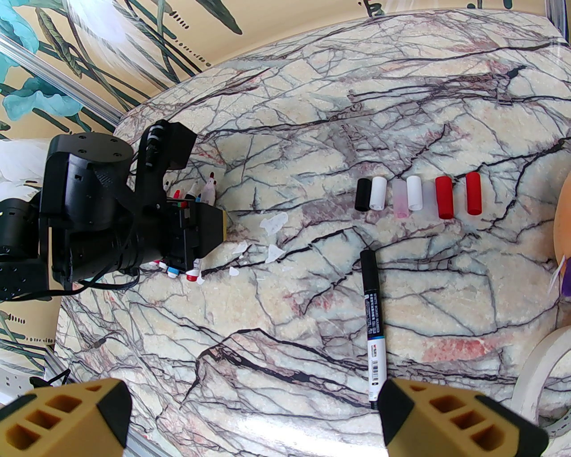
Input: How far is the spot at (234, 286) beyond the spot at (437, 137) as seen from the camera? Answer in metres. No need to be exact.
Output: Roughly 0.08 m farther from the camera.
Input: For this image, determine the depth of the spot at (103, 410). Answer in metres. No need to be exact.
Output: Approximately 0.07 m.
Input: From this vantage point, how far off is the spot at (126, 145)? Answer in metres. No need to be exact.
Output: About 0.21 m.
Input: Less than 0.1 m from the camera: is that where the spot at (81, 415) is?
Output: Yep
